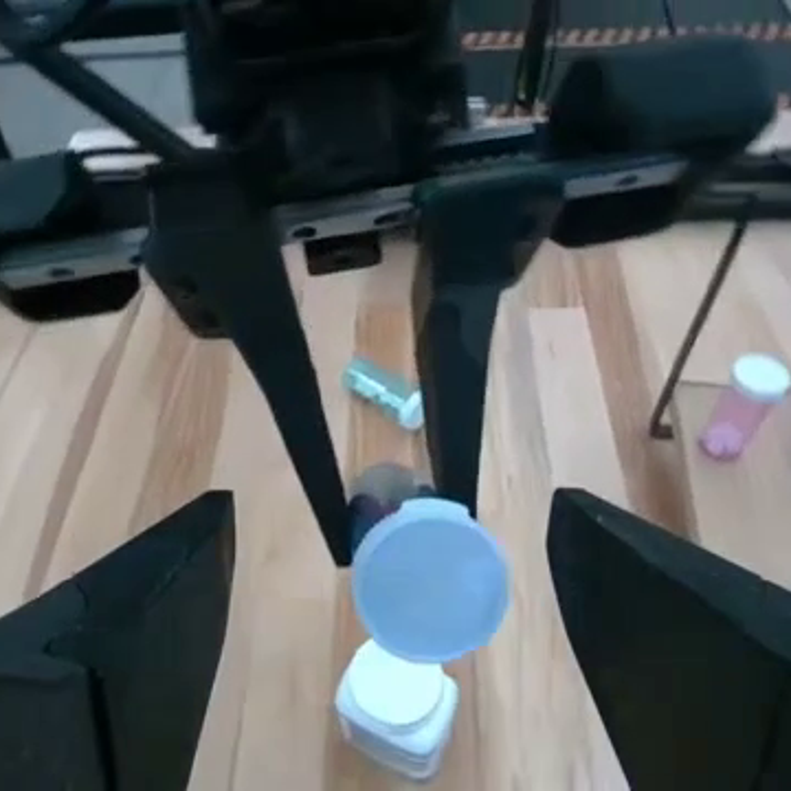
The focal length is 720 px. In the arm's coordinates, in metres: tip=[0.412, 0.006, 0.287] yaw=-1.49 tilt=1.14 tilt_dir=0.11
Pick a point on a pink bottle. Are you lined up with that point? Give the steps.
Pink bottle: at (756, 387)
Spot straight below the gripper: (402, 580)
Offset right in the picture ~ 0.188 m
Offset up in the picture ~ 0.188 m
Picture right, in the arm's axes = (cos(yaw), sin(yaw)) = (cos(-1.49), sin(-1.49)) = (0.081, -0.997)
Picture up, in the arm's axes = (-sin(yaw), cos(yaw)) = (0.997, 0.081)
Move = offset right * picture right + offset up * picture up = 0.188 * (0.081, -0.997) + 0.188 * (0.997, 0.081) = (0.203, -0.172) m
Target = tip + move = (0.412, 0.006) + (0.203, -0.172) = (0.615, -0.166) m
Distance to move = sqrt(0.203**2 + (-0.172)**2) = 0.266 m
Lined up (within 0.02 m)? 0.266 >= 0.02, so no
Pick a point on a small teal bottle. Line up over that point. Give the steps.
Small teal bottle: at (372, 383)
Spot straight below the gripper: (402, 580)
Offset right in the picture ~ -0.001 m
Offset up in the picture ~ 0.290 m
Picture right, in the arm's axes = (cos(yaw), sin(yaw)) = (cos(-1.49), sin(-1.49)) = (0.081, -0.997)
Picture up, in the arm's axes = (-sin(yaw), cos(yaw)) = (0.997, 0.081)
Move = offset right * picture right + offset up * picture up = -0.001 * (0.081, -0.997) + 0.290 * (0.997, 0.081) = (0.289, 0.024) m
Target = tip + move = (0.412, 0.006) + (0.289, 0.024) = (0.701, 0.030) m
Distance to move = sqrt(0.289**2 + 0.024**2) = 0.290 m
Lined up already (within 0.02 m)? 0.290 >= 0.02, so no
